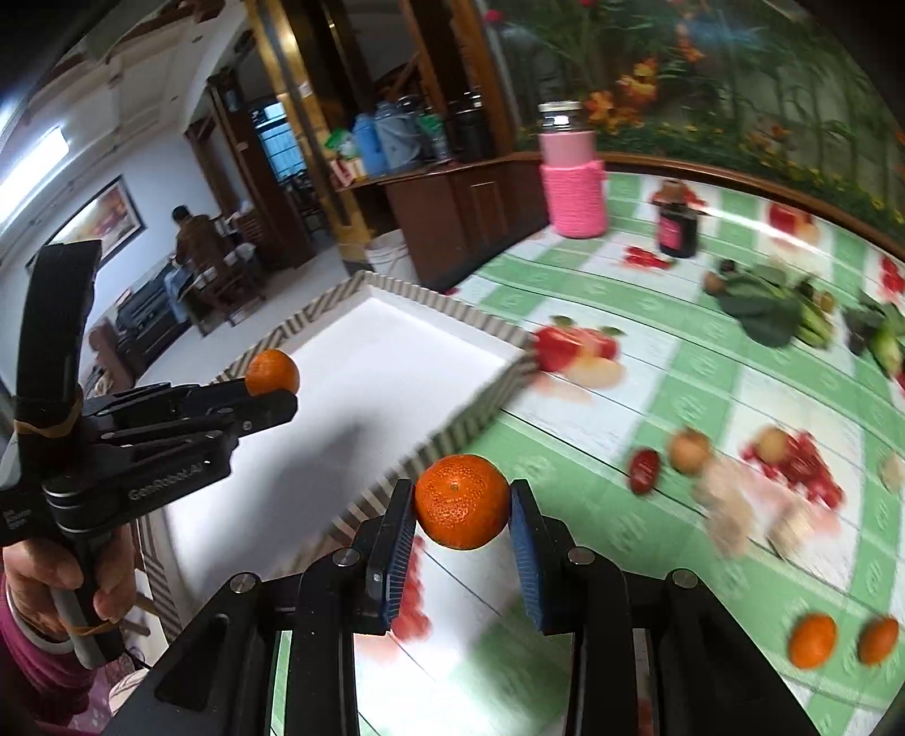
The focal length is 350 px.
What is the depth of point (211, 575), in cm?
19.0
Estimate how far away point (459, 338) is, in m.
0.295
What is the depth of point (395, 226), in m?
1.930
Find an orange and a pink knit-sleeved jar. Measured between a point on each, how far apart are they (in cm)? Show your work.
Orange: pixel (460, 494), depth: about 10.6 cm
Pink knit-sleeved jar: pixel (573, 175), depth: about 33.7 cm
Offset across the image: about 33.2 cm
Depth offset = 33.7 - 10.6 = 23.1 cm
Total distance = sqrt(offset across the image^2 + depth offset^2) = sqrt(33.2^2 + 23.1^2) = 40.4 cm
